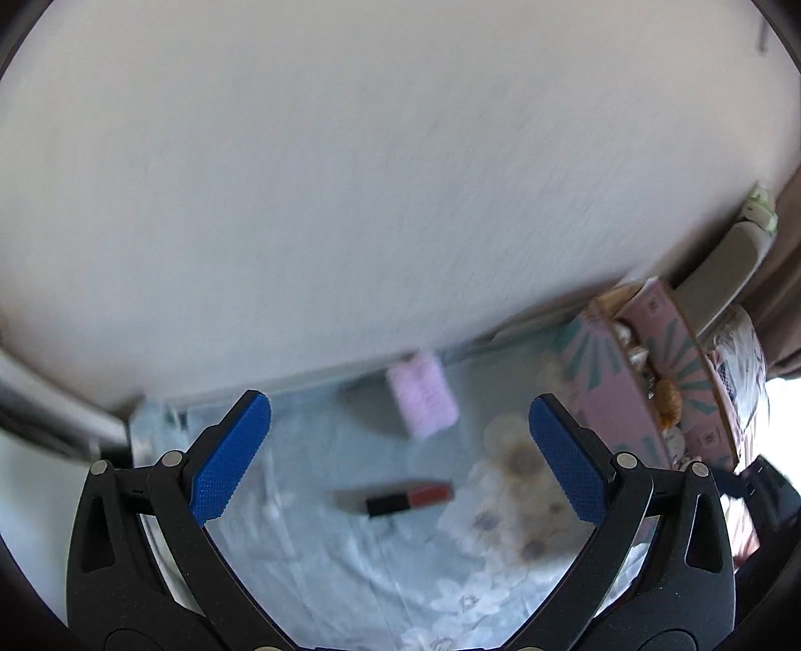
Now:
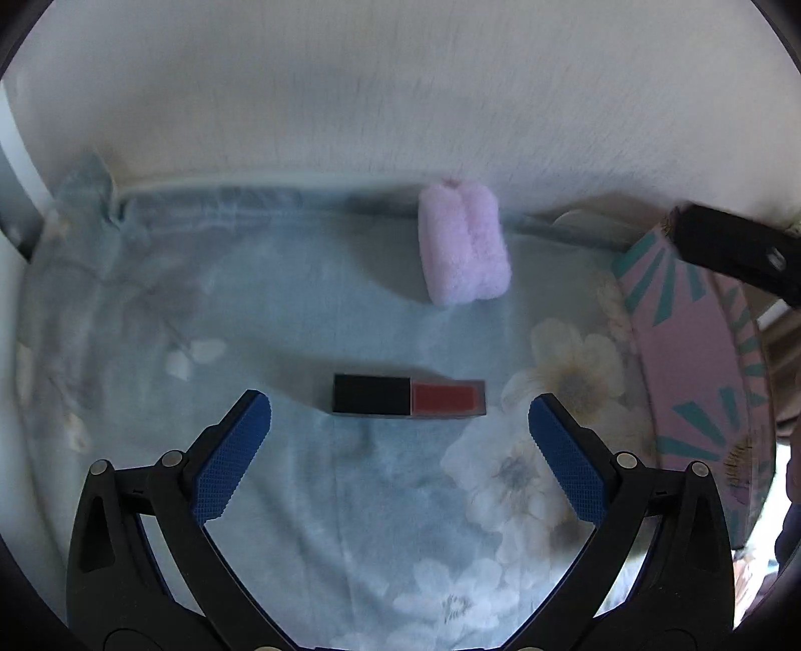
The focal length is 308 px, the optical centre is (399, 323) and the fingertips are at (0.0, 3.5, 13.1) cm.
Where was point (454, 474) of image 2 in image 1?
[446, 530]
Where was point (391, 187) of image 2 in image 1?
[365, 374]
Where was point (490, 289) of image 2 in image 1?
[446, 424]
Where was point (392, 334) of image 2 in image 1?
[391, 463]
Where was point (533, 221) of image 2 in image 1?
[475, 346]
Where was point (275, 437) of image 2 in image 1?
[340, 534]
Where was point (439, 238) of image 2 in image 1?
[405, 404]
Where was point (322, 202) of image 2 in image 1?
[322, 392]
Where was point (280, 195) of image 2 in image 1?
[293, 395]
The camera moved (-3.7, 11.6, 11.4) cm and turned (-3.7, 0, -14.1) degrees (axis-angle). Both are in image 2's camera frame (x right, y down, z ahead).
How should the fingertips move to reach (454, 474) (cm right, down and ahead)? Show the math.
In image 1: (446, 530)
Lens distortion: too large to triangulate
Depth ≈ 17.1 cm
Right of the camera ≈ 3.4 cm
Down from the camera ≈ 9.2 cm
Offset = (right, down, depth) - fingertips = (3.4, 9.2, 17.1) - (0.0, 3.5, 13.1) = (3.4, 5.7, 4.0) cm
Is that point where the fingertips would close? no
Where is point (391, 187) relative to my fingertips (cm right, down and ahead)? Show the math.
In image 1: (365, 374)
Lens distortion: small
Without the rotation = (365, 374) rotated by (3.7, 0, 14.1) degrees = (356, 344)
Parallax in y = 344 - 187 = 157 px
Pixels from centre = 344 - 323 = 21 px
Depth = (focal length * move down - pixels from centre * move ahead) / parallax = (308 * 11.6 - 21 * 11.4) / 157 = (3572.8 - 239.4) / 157 = 3333.4 / 157 = 21.2 cm
Right of the camera ≈ -0.6 cm
Down from the camera ≈ -10.0 cm
Offset = (right, down, depth) - fingertips = (-0.6, -10.0, 21.2) - (0.0, 3.5, 13.1) = (-0.6, -13.5, 8.1) cm
Is that point where the fingertips would close? no
